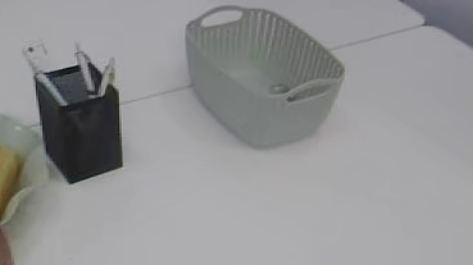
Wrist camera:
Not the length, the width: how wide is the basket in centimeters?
Around 22.9 cm
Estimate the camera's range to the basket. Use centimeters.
Around 93.1 cm
